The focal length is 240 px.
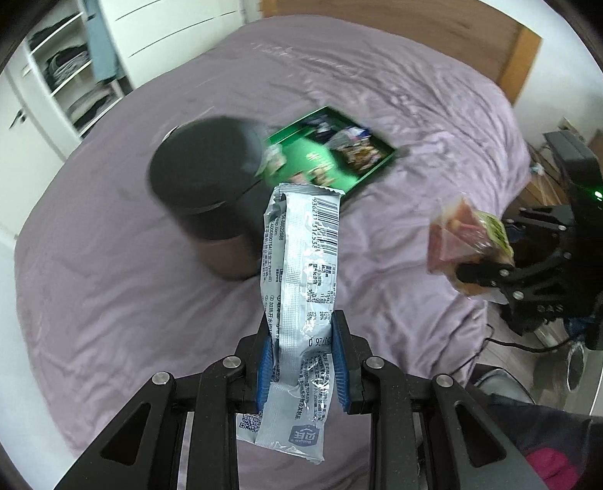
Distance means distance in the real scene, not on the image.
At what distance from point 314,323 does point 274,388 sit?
36 millimetres

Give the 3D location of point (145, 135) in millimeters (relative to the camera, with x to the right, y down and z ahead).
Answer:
(-461, -331, 540)

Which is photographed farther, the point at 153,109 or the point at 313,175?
the point at 153,109

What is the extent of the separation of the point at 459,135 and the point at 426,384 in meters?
0.693

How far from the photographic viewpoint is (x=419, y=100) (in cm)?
54.6

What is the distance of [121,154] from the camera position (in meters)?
0.519

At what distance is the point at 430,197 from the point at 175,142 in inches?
17.33

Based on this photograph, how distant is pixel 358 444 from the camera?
9.40 inches

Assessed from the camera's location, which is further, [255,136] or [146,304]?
[146,304]

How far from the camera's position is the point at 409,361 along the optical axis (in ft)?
0.956

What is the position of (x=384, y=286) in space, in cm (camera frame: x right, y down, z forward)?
(12.5, 6.2, 33.8)

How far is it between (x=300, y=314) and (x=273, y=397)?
4.2cm

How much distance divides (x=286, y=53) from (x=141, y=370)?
1.082 meters

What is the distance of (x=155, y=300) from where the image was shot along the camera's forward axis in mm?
344

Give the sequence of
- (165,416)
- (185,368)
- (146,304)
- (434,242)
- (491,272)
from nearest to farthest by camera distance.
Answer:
(165,416)
(491,272)
(434,242)
(185,368)
(146,304)

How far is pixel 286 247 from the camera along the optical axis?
0.102 meters

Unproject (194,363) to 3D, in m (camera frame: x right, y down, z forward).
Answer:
(-0.162, 0.178, 0.301)

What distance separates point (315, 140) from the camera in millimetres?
503

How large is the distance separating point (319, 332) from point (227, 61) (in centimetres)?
107.2

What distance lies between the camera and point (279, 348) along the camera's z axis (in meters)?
0.096

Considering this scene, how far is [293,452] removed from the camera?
8.4 cm

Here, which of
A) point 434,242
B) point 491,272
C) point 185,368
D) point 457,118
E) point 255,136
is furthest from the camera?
point 457,118

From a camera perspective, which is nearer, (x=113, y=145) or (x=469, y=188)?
(x=469, y=188)
